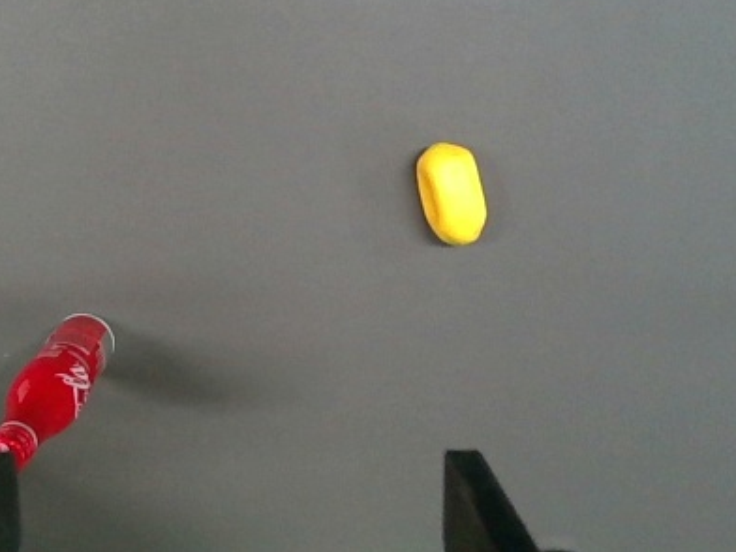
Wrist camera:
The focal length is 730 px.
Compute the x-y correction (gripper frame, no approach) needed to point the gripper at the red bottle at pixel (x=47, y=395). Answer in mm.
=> 143 left; 111 down
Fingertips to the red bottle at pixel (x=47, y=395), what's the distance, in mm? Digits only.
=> 373
